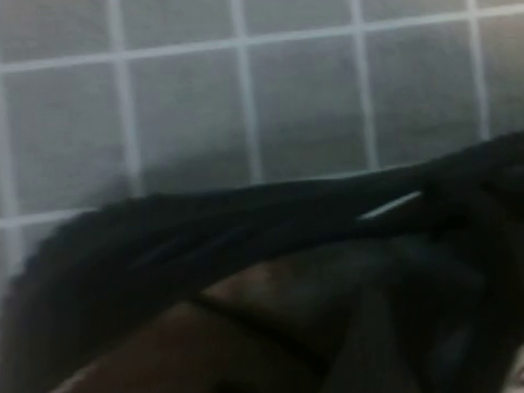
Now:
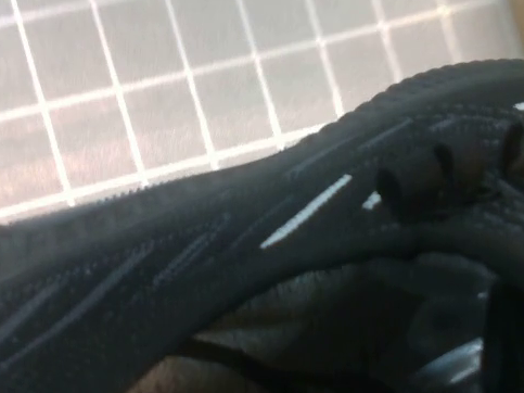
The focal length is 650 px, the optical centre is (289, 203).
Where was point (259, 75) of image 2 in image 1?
[360, 55]
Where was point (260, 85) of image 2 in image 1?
[359, 72]
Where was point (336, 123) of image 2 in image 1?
[490, 166]
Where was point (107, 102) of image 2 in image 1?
[99, 70]
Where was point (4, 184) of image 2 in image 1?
out of view
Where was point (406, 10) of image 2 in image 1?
out of view
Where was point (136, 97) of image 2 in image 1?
[147, 67]
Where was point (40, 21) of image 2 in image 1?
out of view
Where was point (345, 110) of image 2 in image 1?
[496, 131]
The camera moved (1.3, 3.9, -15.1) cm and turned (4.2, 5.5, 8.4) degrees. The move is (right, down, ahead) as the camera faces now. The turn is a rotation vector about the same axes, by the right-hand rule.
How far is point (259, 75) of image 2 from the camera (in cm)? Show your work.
Same point in image 1: (360, 55)
Lens distortion: small
With the camera's turn undone = (360, 55) rotated by (-4.2, -5.5, -8.4) degrees = (278, 101)
Shift in y = 101 - 75 = 26 px
Pixels from centre = 101 - 203 = -102 px
Depth = (focal length * move down - pixels from centre * move ahead) / shift = (650 * 3.9 - (-102) * (-15.1)) / 26 = (2535 - 1540.2) / 26 = 994.8 / 26 = 38.3 cm
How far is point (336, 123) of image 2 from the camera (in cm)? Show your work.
Same point in image 1: (490, 166)
Lens distortion: small
With the camera's turn undone = (490, 166) rotated by (-4.2, -5.5, -8.4) degrees = (419, 190)
Shift in x = 419 - 336 = 83 px
Pixels from centre = 419 - 289 = 130 px
Depth = (focal length * move right - pixels from centre * move ahead) / shift = (650 * 1.3 - 130 * (-15.1)) / 83 = (845 - (-1963)) / 83 = 2808 / 83 = 33.8 cm
